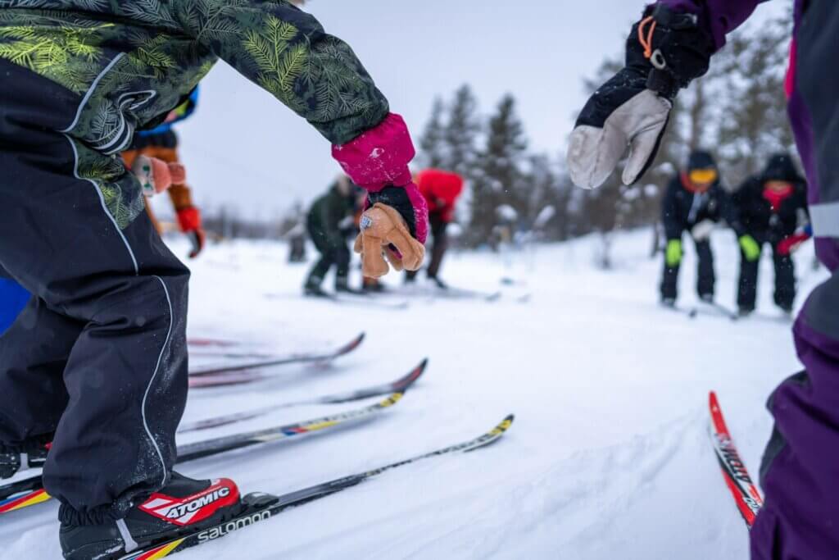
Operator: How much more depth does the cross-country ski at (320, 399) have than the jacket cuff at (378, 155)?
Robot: 628 mm
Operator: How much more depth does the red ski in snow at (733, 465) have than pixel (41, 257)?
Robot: 313 mm
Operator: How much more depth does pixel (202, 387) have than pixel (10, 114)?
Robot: 815 mm
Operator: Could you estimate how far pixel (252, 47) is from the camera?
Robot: 810 mm
